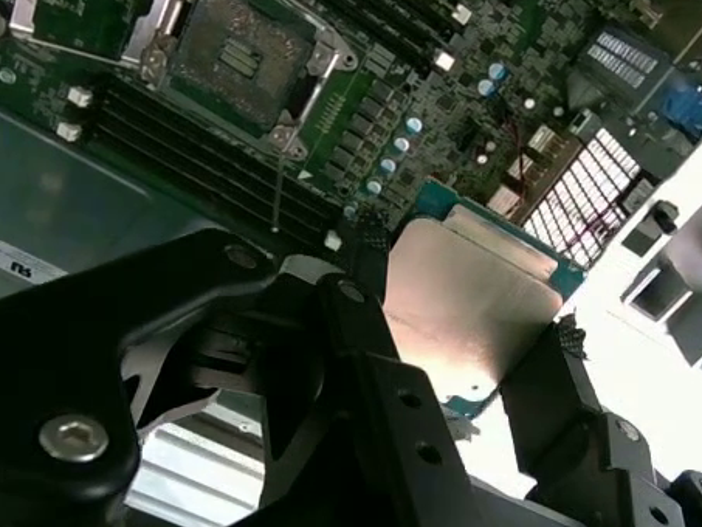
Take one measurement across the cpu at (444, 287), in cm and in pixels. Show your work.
Actual size ≈ 4.2 cm
Edge pixels: (389, 252), (532, 345)
Size in pixels = √((532 - 389)² + (345 - 252)²) = 171 px
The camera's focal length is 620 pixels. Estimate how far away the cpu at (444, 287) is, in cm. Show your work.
Depth = focal length × actual size / size in pixels = 620 × 4.2 / 171 = 15.2 cm
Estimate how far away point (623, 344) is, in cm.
43.3
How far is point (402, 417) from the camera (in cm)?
8.2
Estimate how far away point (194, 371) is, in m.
0.100
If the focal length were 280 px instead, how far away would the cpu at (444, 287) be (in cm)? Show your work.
Depth = focal length × actual size / size in pixels = 280 × 4.2 / 171 = 6.9 cm
